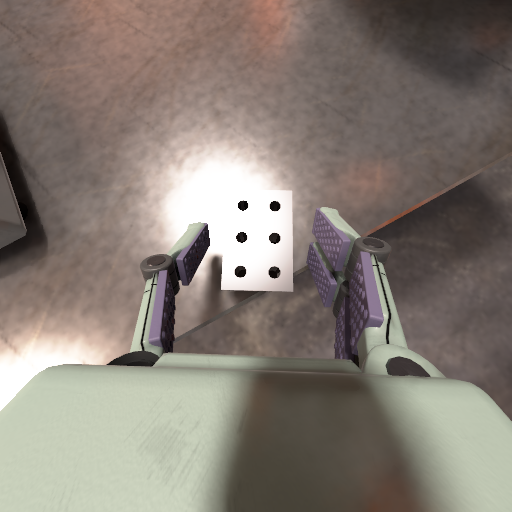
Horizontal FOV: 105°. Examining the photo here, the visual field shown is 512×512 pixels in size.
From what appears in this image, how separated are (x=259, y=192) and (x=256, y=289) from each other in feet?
0.240

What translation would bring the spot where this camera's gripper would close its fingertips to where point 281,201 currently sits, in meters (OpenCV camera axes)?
(0.017, -0.034, 0.017)

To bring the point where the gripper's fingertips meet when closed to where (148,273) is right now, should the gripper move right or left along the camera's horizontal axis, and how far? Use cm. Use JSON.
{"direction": "left", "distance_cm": 5.2}

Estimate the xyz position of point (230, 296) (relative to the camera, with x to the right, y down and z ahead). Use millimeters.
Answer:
(-21, 33, 159)

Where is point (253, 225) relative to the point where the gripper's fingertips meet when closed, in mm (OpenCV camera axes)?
(-4, -15, 14)

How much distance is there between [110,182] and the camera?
17.9 cm

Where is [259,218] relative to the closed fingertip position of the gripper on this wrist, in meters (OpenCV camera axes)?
(0.000, -0.021, 0.015)

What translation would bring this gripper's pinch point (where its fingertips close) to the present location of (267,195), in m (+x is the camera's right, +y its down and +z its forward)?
(0.006, -0.039, 0.018)

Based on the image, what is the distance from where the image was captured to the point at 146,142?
18.7cm

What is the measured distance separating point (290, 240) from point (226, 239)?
47 mm

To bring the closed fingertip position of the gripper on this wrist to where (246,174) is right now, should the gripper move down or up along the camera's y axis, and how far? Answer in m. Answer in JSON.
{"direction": "up", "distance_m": 0.068}

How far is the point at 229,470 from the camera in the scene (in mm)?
25

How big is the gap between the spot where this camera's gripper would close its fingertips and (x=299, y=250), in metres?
0.050

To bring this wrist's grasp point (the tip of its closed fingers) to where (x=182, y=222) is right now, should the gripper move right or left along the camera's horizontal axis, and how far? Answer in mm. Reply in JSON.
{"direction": "left", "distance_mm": 67}

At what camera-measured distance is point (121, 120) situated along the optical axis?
192 millimetres

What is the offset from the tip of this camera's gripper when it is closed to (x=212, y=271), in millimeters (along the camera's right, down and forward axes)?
(-39, 20, 33)

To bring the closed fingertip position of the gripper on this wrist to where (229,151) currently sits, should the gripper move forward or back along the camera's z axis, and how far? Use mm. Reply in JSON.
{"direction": "forward", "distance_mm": 54}

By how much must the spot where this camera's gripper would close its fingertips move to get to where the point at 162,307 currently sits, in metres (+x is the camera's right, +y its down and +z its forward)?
(-0.036, 0.026, -0.059)

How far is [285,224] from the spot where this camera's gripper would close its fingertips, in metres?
0.029

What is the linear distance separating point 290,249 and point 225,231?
0.161 ft
